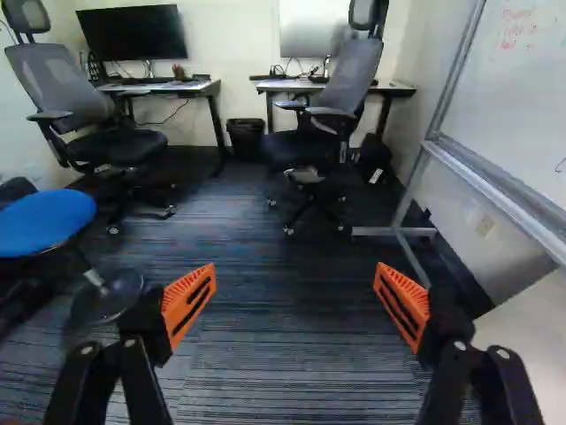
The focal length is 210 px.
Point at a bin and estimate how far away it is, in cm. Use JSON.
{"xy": [246, 137], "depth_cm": 212.3}
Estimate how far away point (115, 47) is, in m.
1.69
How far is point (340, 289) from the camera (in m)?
1.11
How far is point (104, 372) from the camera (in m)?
0.10
